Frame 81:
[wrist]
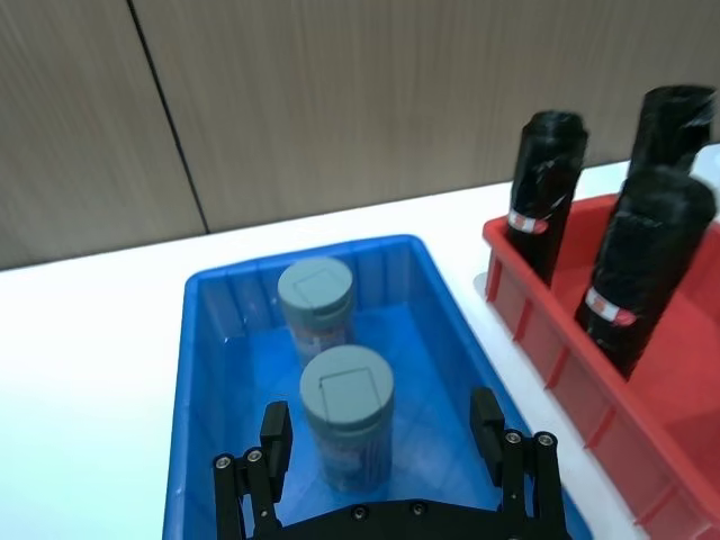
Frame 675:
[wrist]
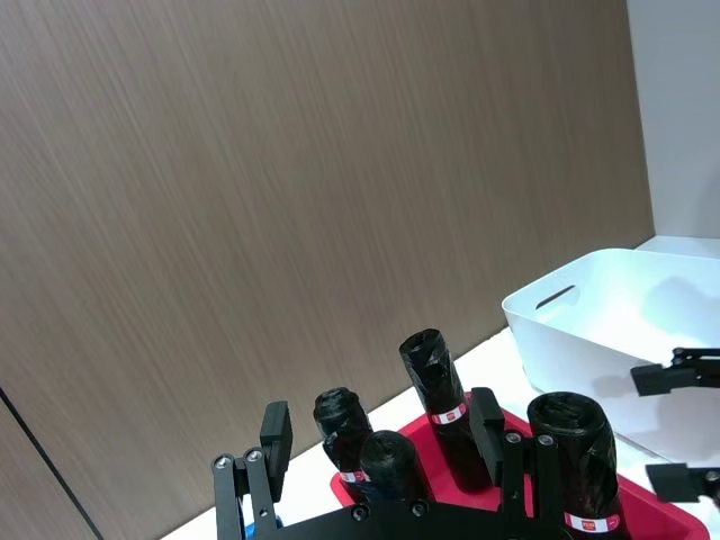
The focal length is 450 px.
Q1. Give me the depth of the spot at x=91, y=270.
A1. Roughly 0.450 m.

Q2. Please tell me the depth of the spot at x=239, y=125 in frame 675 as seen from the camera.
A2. Roughly 0.496 m.

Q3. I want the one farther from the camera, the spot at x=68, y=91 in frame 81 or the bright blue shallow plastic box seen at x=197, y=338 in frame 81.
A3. The spot at x=68, y=91 in frame 81.

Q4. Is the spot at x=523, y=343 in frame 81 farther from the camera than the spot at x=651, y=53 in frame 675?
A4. No.

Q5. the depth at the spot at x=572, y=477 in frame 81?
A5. Roughly 0.270 m.

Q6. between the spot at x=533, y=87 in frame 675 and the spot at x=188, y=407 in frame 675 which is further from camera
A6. The spot at x=533, y=87 in frame 675.

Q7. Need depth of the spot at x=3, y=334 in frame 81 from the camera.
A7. Roughly 0.377 m.

